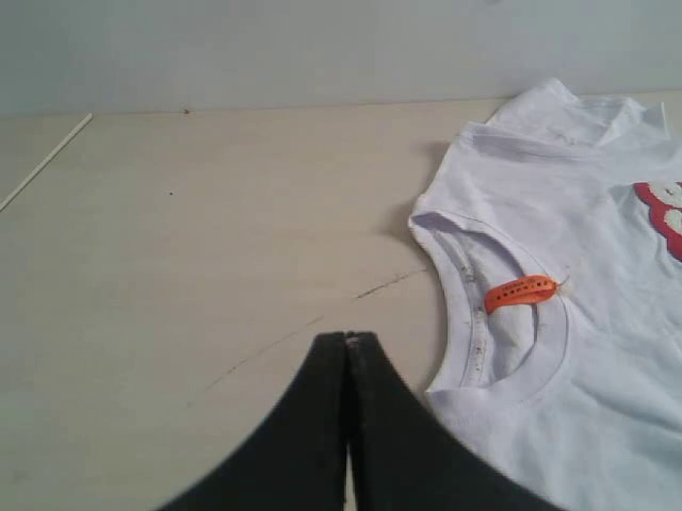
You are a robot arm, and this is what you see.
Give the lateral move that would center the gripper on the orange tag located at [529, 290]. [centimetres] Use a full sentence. The side offset from the fingertips to the orange tag located at [529, 290] works out to 12.8 centimetres right.
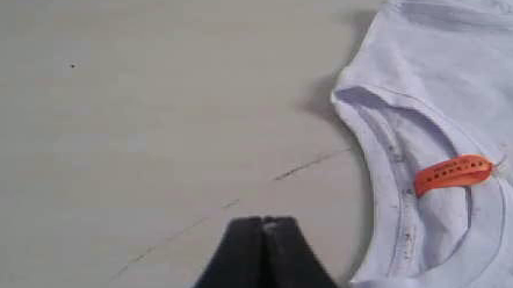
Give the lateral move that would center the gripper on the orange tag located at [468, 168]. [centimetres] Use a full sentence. The side offset from the fingertips to the orange tag located at [468, 168] works out to 13.2 centimetres right.
